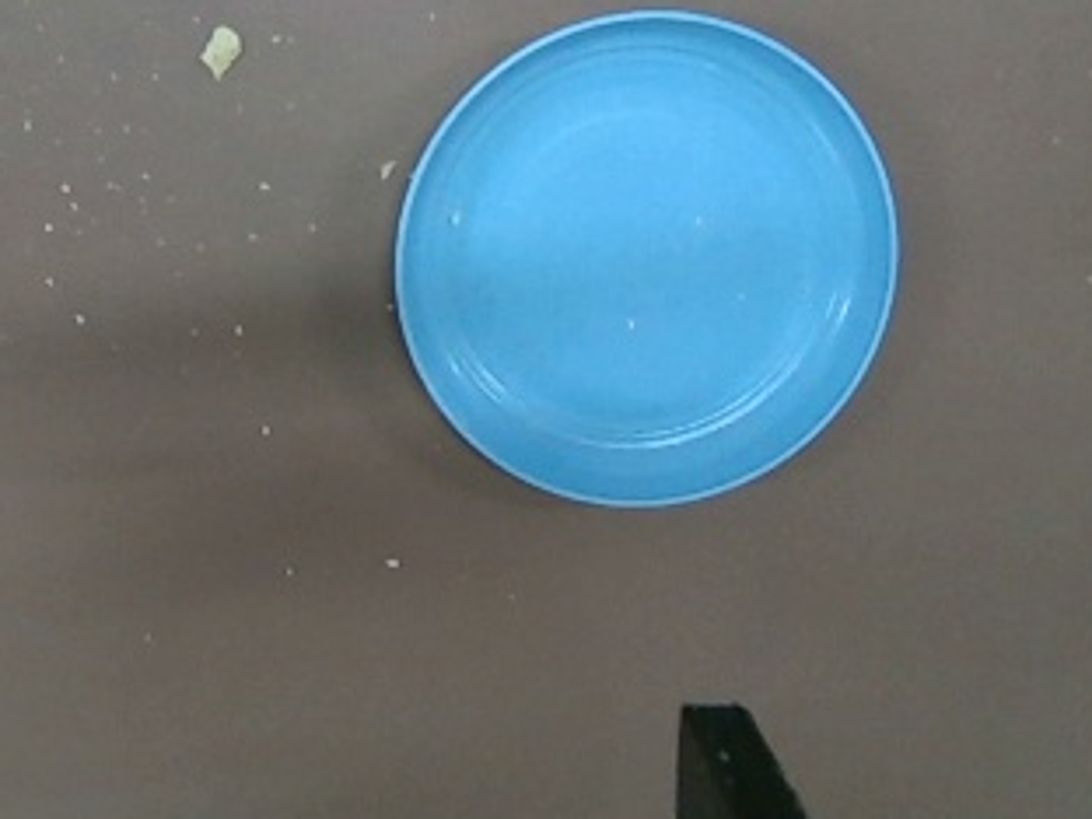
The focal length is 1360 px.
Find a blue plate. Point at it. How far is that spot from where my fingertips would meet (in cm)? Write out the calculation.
Where the fingertips would meet: at (283, 735), depth: about 16.4 cm
Blue plate: at (649, 243), depth: about 55.1 cm
Ahead = object depth - fingertip depth = 55.1 - 16.4 = 38.7 cm
Right of the fingertips: about 12.4 cm
Down from the fingertips: about -5.4 cm
Distance = sqrt(ahead^2 + right^2 + down^2) = sqrt(38.7^2 + 12.4^2 + (-5.4)^2) = 41.0 cm
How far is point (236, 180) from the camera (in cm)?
54.9
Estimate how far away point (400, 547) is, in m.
0.58
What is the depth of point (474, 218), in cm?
54.6
